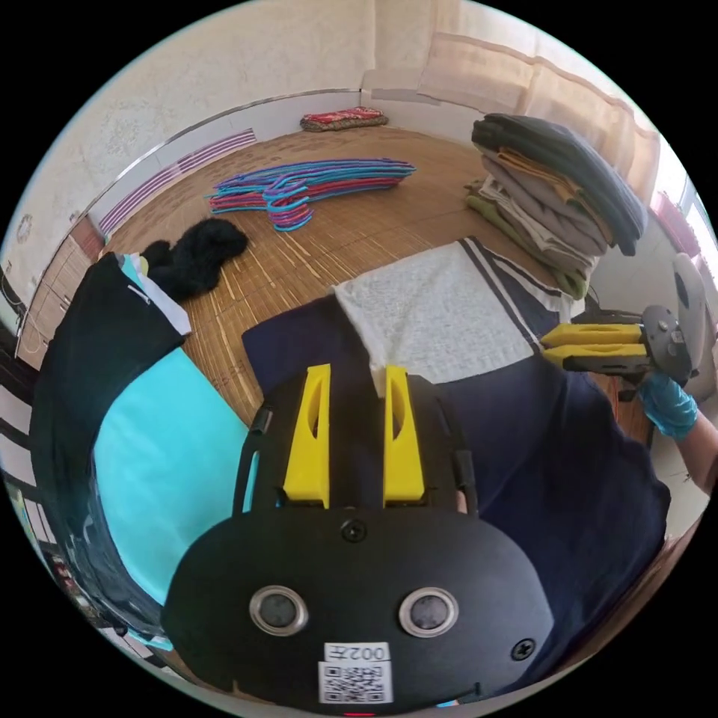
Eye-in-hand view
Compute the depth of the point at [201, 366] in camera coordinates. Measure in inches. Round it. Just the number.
8
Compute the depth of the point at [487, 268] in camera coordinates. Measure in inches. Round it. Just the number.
10
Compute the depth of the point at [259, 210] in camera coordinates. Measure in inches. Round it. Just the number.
14
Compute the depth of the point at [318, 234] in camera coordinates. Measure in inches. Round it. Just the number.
12
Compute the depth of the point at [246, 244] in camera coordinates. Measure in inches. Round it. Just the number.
11
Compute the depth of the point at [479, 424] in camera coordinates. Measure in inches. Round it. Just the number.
7
